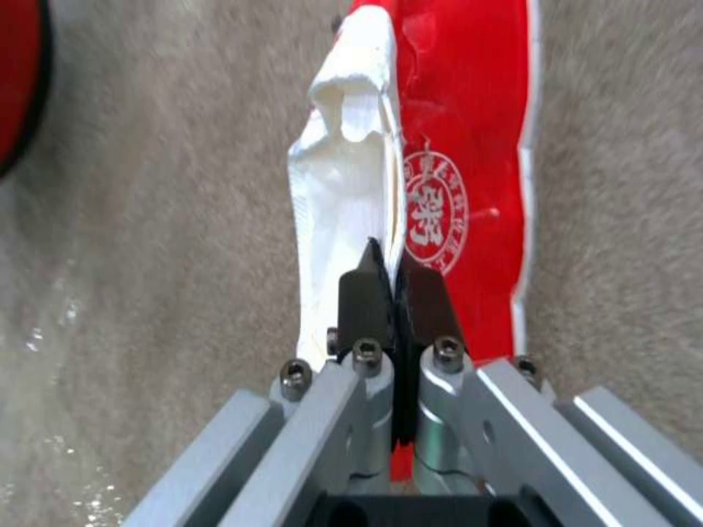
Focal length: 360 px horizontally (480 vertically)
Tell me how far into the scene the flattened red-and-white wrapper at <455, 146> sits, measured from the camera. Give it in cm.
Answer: 16.3 centimetres
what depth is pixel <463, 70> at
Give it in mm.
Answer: 161 millimetres
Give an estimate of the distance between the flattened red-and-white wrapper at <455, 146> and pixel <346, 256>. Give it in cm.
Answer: 6.4 centimetres
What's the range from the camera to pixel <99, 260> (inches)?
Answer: 11.5 inches
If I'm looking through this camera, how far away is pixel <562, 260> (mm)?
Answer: 178 millimetres
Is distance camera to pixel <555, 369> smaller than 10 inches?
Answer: yep
